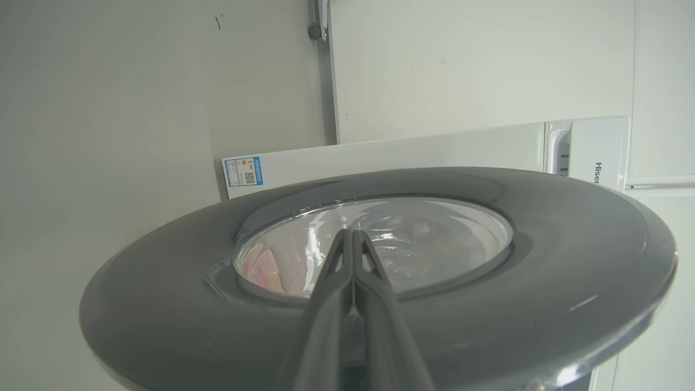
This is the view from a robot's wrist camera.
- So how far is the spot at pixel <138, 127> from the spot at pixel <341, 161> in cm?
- About 37.6 centimetres, straight-line.
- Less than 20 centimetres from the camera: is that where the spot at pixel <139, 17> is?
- No
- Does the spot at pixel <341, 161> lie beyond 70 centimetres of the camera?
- No
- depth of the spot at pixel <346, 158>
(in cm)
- I'd say 50.1 centimetres.
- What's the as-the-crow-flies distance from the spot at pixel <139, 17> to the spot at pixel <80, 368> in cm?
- roughly 61.0 centimetres
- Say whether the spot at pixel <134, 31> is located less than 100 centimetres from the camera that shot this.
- Yes
